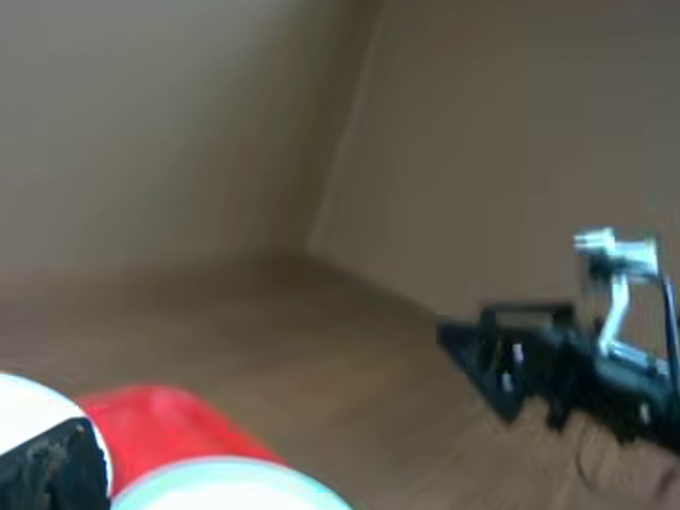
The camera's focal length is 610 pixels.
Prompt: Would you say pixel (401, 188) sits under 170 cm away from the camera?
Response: yep

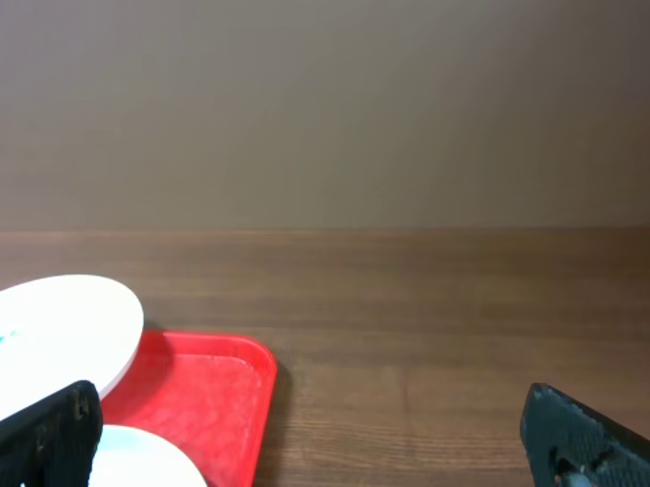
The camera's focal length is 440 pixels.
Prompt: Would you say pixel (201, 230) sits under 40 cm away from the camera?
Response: nope

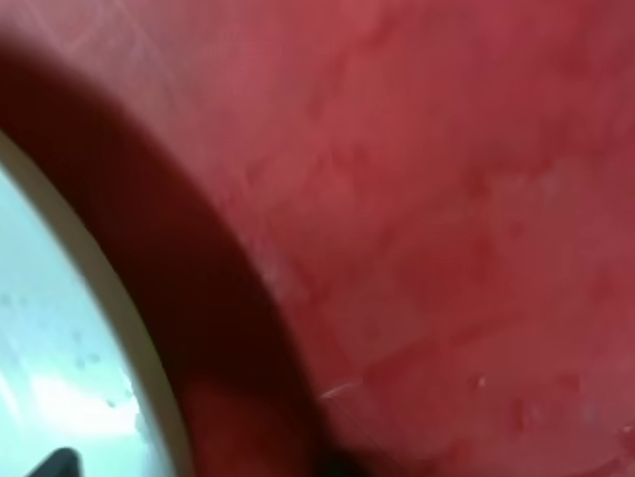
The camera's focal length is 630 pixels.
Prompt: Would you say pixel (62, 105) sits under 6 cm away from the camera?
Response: nope

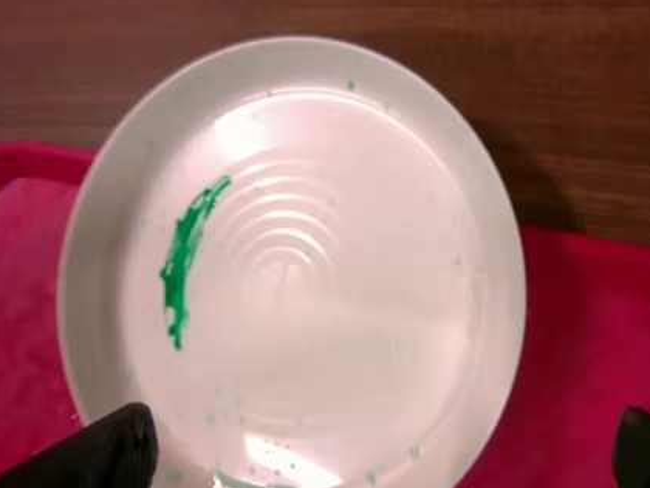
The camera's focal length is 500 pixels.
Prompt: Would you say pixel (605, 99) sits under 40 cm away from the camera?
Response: yep

